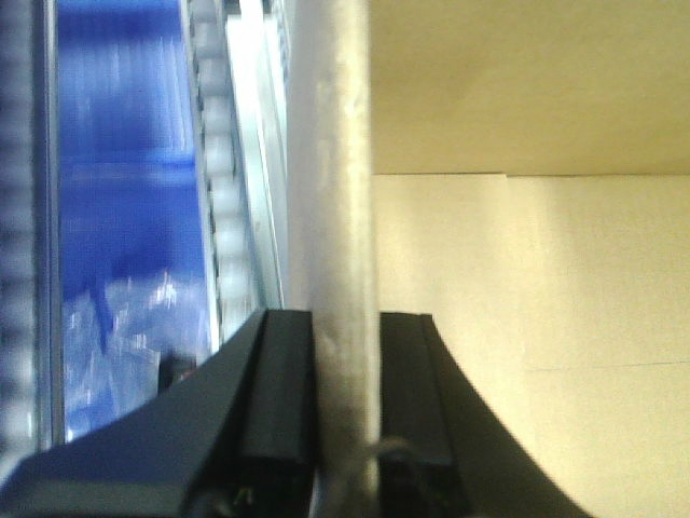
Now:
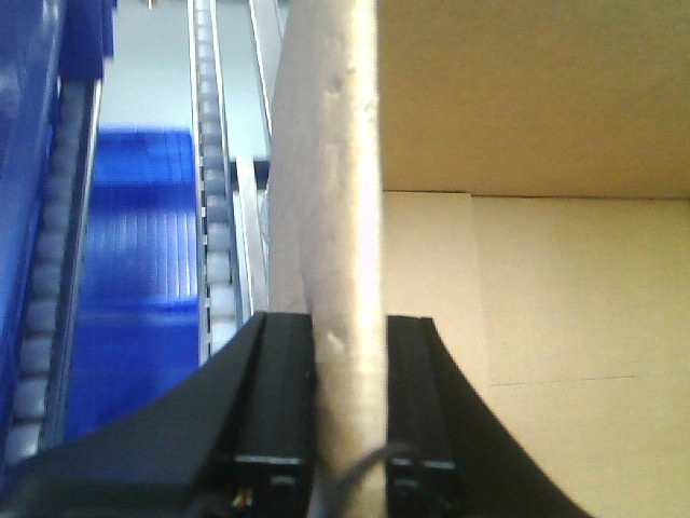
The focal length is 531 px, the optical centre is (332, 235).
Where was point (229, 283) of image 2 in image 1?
[235, 171]
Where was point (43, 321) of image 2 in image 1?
[13, 225]
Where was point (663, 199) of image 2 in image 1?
out of view
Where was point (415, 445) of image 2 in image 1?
on the gripper
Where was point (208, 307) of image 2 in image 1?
[212, 201]
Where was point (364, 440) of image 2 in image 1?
moved
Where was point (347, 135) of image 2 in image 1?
moved
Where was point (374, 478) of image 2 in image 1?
moved
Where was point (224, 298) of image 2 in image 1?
[231, 191]
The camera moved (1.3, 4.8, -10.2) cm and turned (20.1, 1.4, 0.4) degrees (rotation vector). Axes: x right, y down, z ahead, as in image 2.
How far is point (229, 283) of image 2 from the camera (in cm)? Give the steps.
In image 1: (235, 171)
Lens distortion: small
With the camera's turn undone = (235, 171) rotated by (-20.1, -1.4, -0.4) degrees = (220, 361)
Shift in y = 361 − 283 = 78 px
Pixels from centre = 361 − 235 = 126 px
Depth = (focal length × move down − pixels from centre × move ahead) / shift = (531 × 4.8 − 126 × (-10.2)) / 78 = (2548.8 − (-1285.2)) / 78 = 3834 / 78 = 49.2 cm
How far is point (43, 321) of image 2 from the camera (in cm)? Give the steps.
In image 1: (13, 225)
Lens distortion: small
With the camera's turn undone = (13, 225) rotated by (-20.1, -1.4, -0.4) degrees = (-24, 422)
Shift in y = 422 − 321 = 101 px
Pixels from centre = 422 − 235 = 187 px
Depth = (focal length × move down − pixels from centre × move ahead) / shift = (531 × 4.8 − 187 × (-10.2)) / 101 = (2548.8 − (-1907.4)) / 101 = 4456.2 / 101 = 44.1 cm
